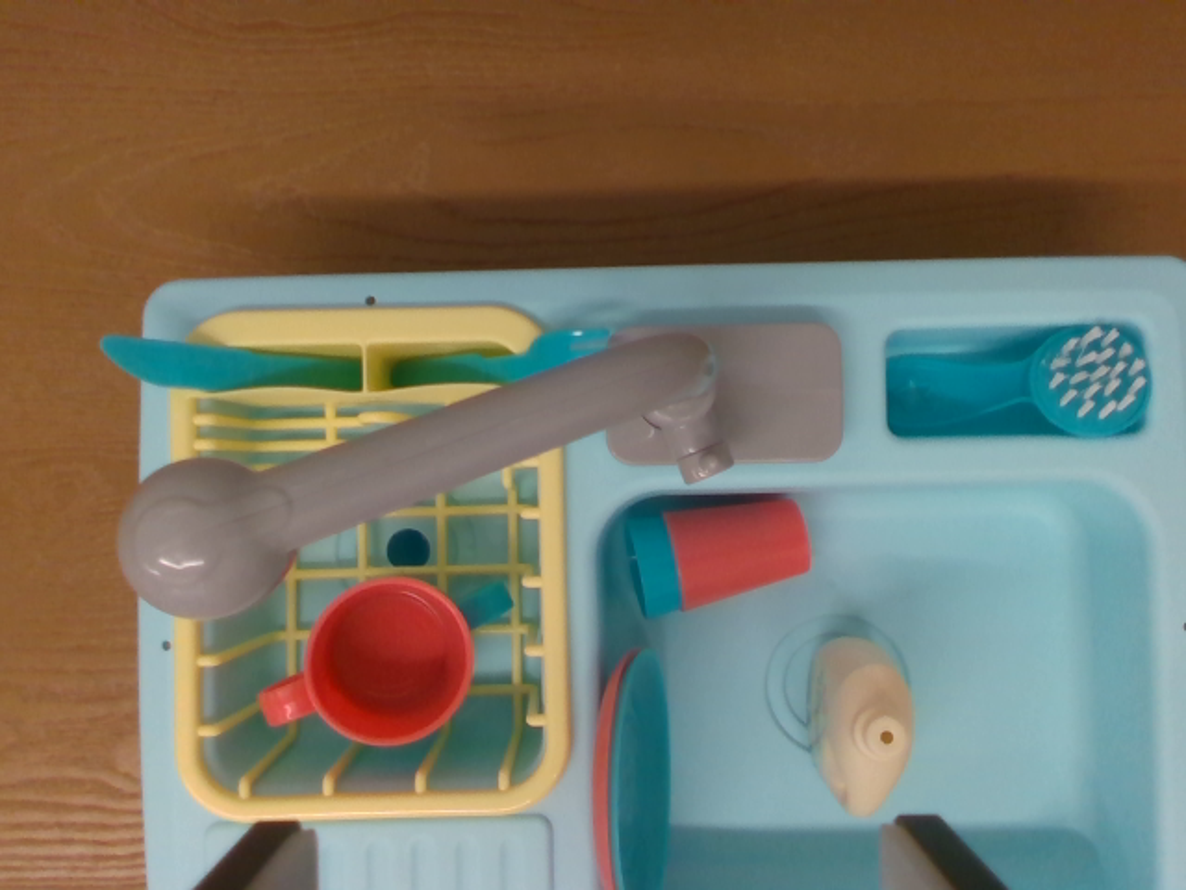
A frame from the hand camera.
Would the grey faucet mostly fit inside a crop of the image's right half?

No

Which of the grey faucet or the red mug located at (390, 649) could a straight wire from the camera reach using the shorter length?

The grey faucet

